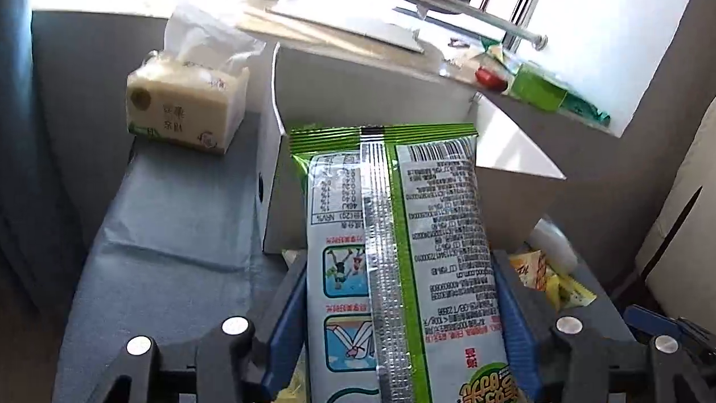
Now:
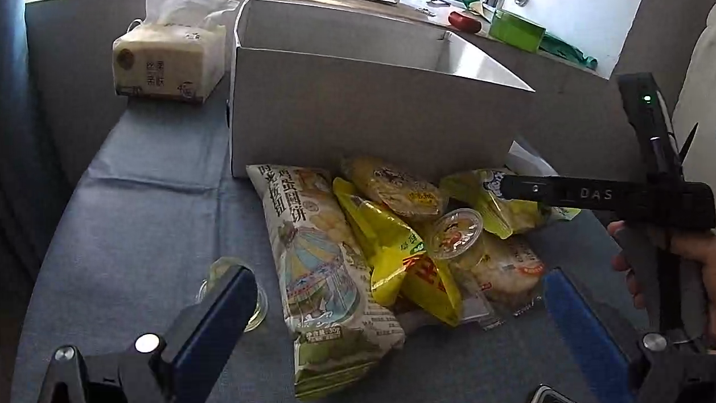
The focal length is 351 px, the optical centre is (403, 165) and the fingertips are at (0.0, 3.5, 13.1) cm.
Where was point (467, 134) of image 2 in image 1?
[500, 221]
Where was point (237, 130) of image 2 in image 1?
[273, 212]
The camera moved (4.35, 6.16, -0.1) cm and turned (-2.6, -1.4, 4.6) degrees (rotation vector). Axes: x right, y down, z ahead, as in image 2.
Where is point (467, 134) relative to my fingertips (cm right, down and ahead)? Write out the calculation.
Match in image 1: (500, 221)
Lens distortion: small
With the camera's turn undone = (500, 221) rotated by (2.6, 1.4, -4.6) degrees = (512, 197)
Shift in y = 197 - 134 = 63 px
Pixels from centre = 197 - 165 = 32 px
Depth = (focal length × move down - pixels from centre × move ahead) / shift = (351 × 6.16 - 32 × (-0.1)) / 63 = (2162.16 - (-3.2)) / 63 = 2165.36 / 63 = 34.4 cm
Right of the camera ≈ 6.4 cm
Down from the camera ≈ -3.1 cm
From the fingertips = (right, down, depth) - fingertips = (6.4, -3.1, 34.4) - (0.0, 3.5, 13.1) = (6.4, -6.6, 21.3) cm
Between the fingers? no
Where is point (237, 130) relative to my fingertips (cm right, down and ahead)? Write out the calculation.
Match in image 1: (273, 212)
Lens distortion: too large to triangulate
Depth ≈ 25.7 cm
Right of the camera ≈ -13.3 cm
Down from the camera ≈ -2.8 cm
From the fingertips = (right, down, depth) - fingertips = (-13.3, -2.8, 25.7) - (0.0, 3.5, 13.1) = (-13.3, -6.3, 12.6) cm
Between the fingers? no
